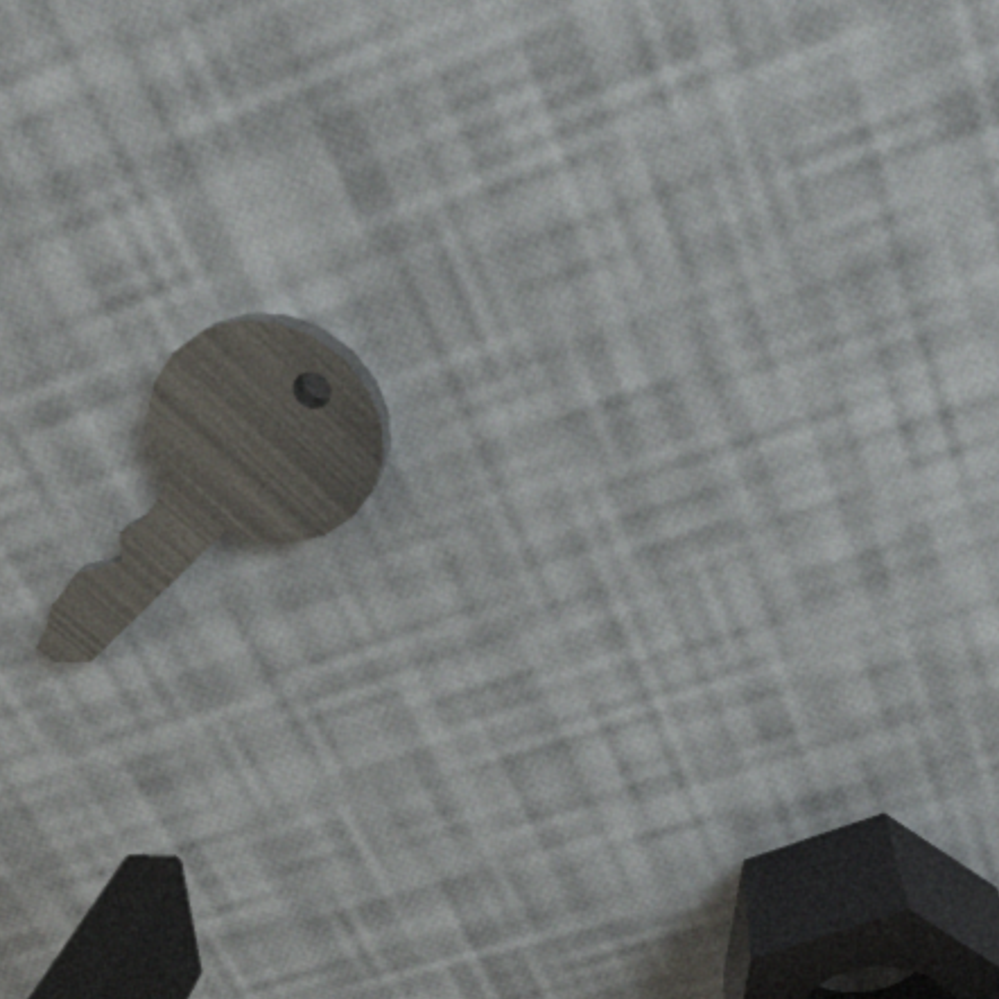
- How much do the fingers need to go left or right to get in line with the nut (mm)? Roughly is fine.
- right 20 millimeters
- How much do the fingers need to go left or right to get in line with the key?
[a] left 49 millimeters
[b] right 49 millimeters
- [a]
- How much do the fingers need to go left or right to get in line with pixel (586, 163) (mm)? Roughly is fine.
- left 11 millimeters
- How much do the fingers need to go left or right to get in line with pixel (7, 342)?
[a] left 73 millimeters
[b] right 73 millimeters
- [a]
- In the wrist camera, up or down from the end effector centerline, how far is the nut?
[a] down 21 millimeters
[b] up 21 millimeters
- [a]
